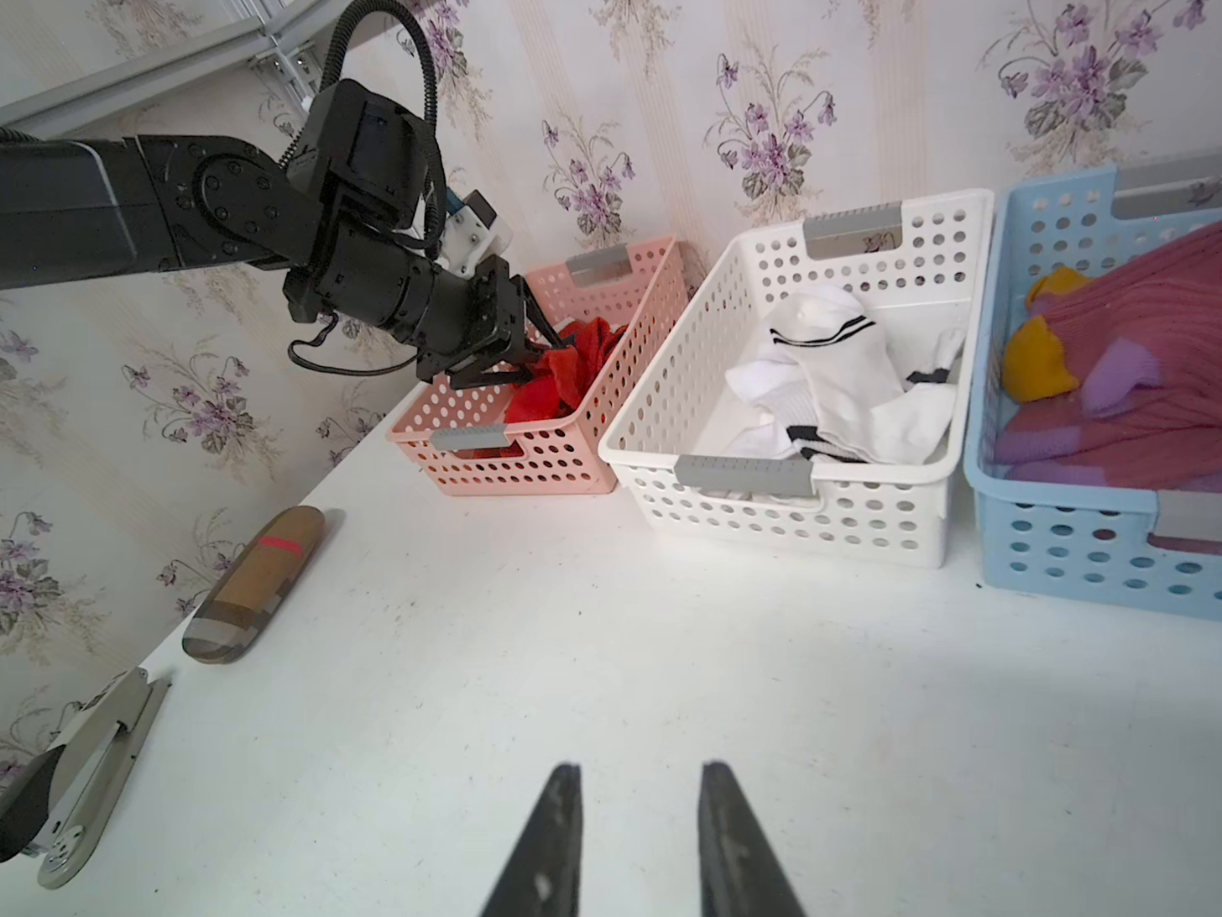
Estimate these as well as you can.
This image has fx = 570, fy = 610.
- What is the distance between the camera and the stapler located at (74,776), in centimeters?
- Estimated at 41.5 cm.
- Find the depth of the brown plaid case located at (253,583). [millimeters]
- The camera is 517 mm from the brown plaid case located at (253,583).
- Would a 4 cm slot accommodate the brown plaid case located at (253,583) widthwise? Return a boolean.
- false
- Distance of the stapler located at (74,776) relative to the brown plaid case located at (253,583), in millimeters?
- Looks like 166 mm.
